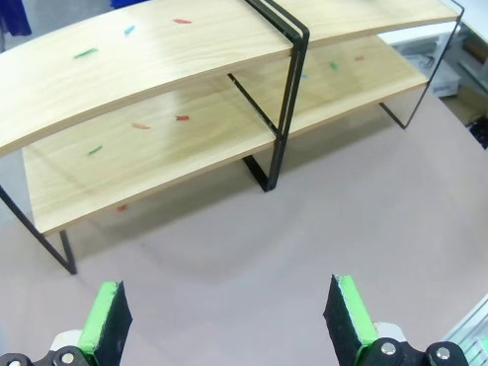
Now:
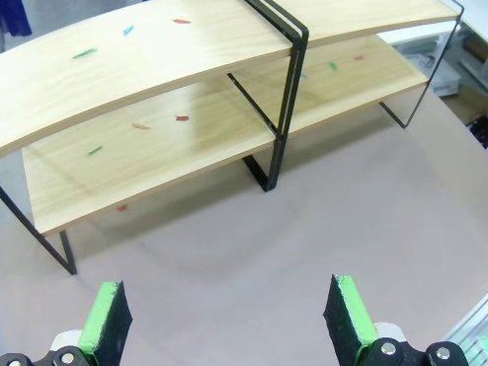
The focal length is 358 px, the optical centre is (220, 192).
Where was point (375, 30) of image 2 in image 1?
[376, 30]
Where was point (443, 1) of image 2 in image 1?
[443, 2]
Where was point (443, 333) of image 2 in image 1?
[442, 334]
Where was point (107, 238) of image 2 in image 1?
[107, 238]
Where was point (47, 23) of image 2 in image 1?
[48, 23]
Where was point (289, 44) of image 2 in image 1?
[290, 45]
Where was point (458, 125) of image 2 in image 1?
[458, 126]
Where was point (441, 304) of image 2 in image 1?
[440, 304]
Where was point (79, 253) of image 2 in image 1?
[79, 252]
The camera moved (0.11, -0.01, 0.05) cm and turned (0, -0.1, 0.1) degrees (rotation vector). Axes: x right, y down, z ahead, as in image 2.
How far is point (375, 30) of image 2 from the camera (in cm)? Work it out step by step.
In image 1: (376, 30)
Lens distortion: too large to triangulate
Depth by eye ≈ 46.3 cm
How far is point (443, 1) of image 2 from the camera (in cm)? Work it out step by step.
In image 1: (443, 2)
Lens distortion: too large to triangulate
Depth by eye ≈ 53.2 cm
